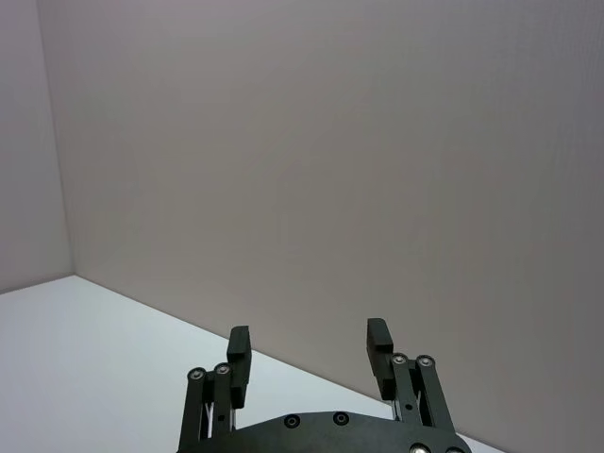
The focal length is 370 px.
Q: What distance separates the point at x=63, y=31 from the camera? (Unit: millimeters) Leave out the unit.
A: 640
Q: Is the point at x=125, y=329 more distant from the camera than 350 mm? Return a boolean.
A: True
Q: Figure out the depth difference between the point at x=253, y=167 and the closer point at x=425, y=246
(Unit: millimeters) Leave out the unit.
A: 104
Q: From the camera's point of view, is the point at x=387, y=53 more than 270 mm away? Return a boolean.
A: True
